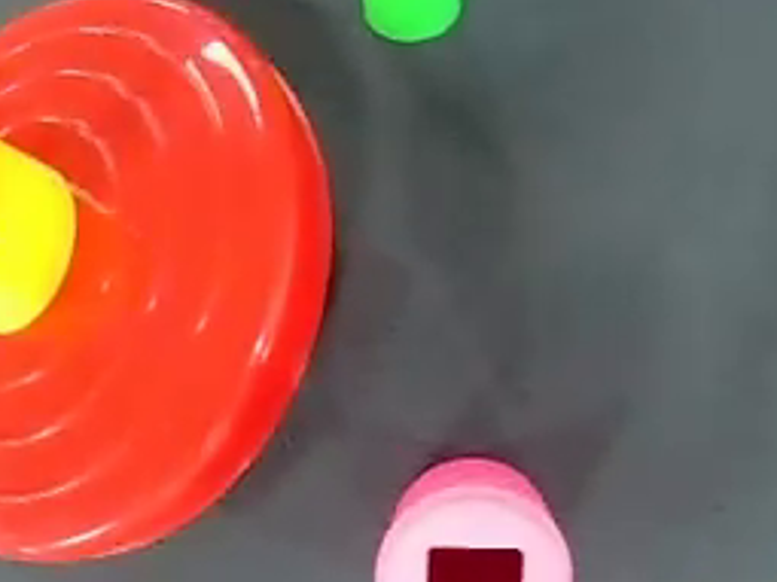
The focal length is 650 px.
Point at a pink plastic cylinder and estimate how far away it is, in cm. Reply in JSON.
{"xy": [473, 562], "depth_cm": 11.3}
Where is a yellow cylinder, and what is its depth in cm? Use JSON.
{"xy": [1, 263], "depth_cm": 11.4}
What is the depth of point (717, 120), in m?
0.16
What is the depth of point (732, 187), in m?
0.16
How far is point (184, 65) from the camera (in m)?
0.14
